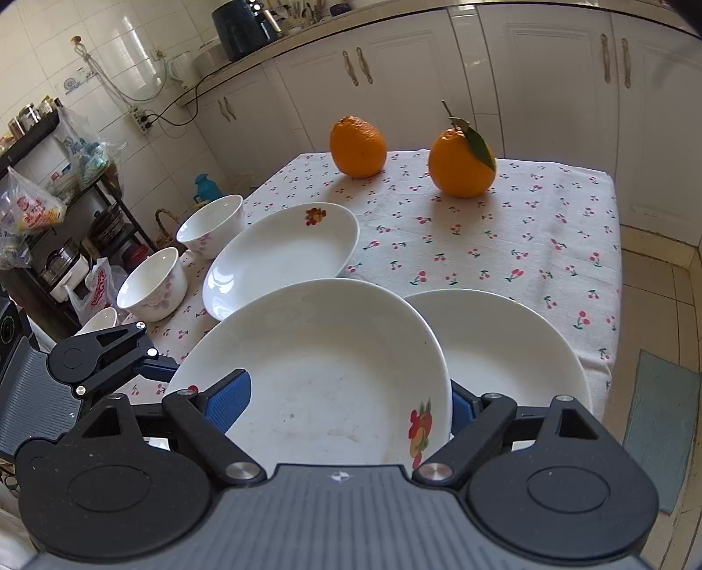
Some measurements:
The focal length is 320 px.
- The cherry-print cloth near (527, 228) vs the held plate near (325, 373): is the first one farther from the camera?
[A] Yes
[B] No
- A
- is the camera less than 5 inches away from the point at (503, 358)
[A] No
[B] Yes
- A
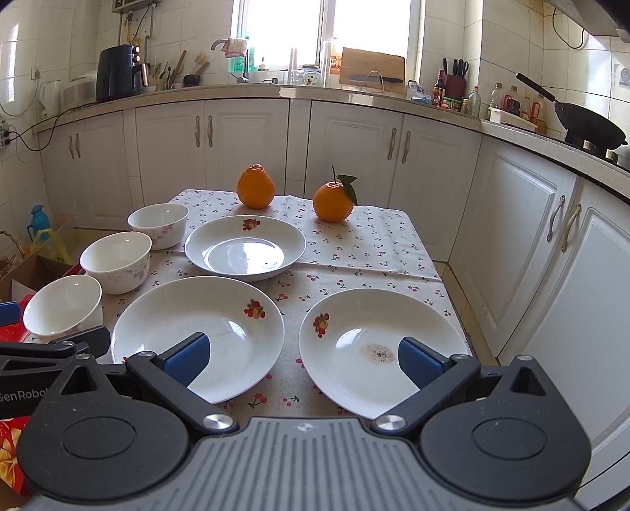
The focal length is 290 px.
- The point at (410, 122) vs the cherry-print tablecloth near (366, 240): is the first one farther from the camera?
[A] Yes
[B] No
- A
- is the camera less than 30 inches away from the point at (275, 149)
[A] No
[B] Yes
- A
